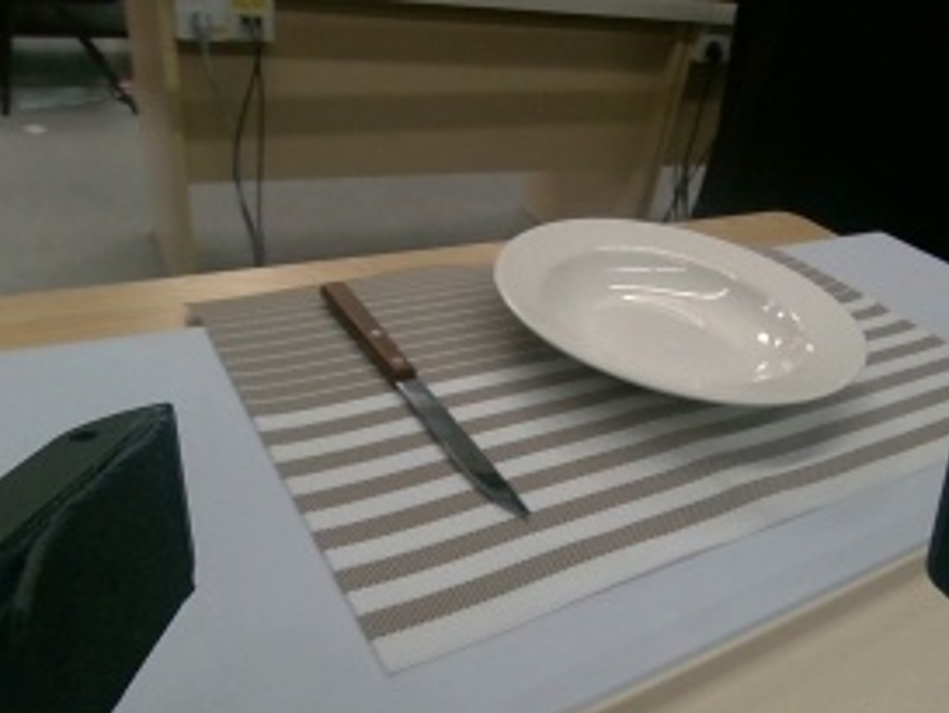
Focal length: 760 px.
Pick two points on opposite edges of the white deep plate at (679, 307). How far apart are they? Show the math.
Real size ≈ 21.0 cm
Edge pixels: (494, 266), (865, 359)
Size in pixels = sqrt((865 - 494)^2 + (359 - 266)^2) = 382 px
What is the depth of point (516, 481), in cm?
34.0
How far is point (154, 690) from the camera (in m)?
0.236
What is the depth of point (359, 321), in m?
0.418
